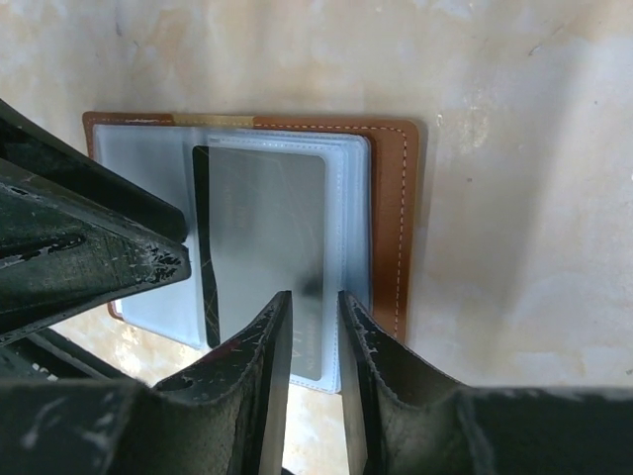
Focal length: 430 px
### Which sits in front relative to the camera, the grey card at pixel (263, 208) or the spot at pixel (481, 239)?
the spot at pixel (481, 239)

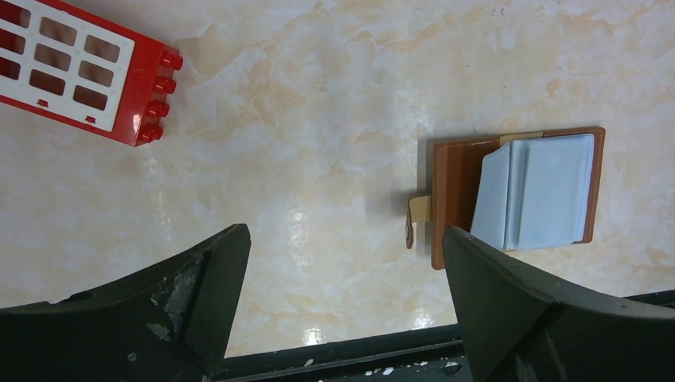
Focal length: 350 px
### Which sits in front relative to the camera, the holder at pixel (517, 195) or the red keypad-like block at pixel (79, 68)?
the red keypad-like block

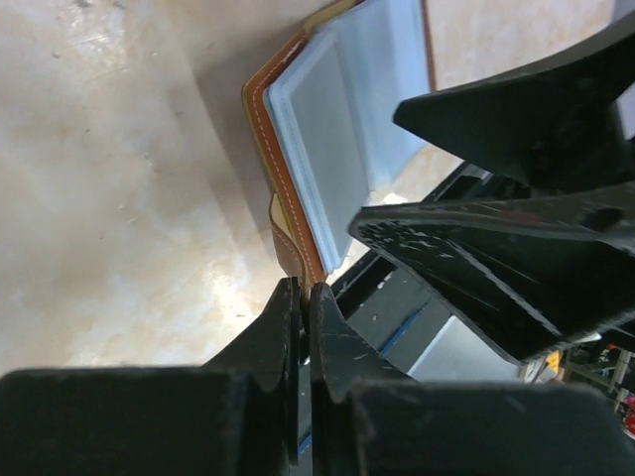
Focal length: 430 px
### Which sits in front relative to the camera, the card holder at pixel (342, 149) or the spot at pixel (251, 342)?
the spot at pixel (251, 342)

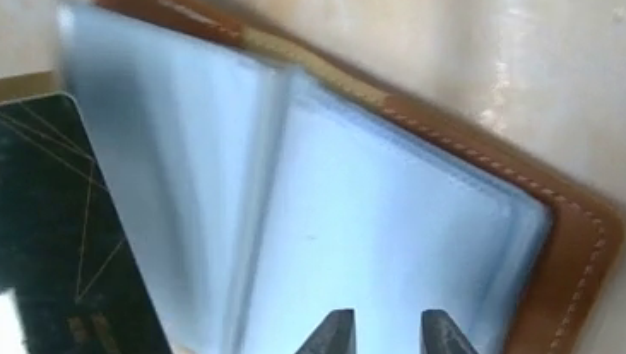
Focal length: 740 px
### Which sits in front relative to the camera, the spot at pixel (534, 218) or the black credit card at pixel (24, 243)?
the spot at pixel (534, 218)

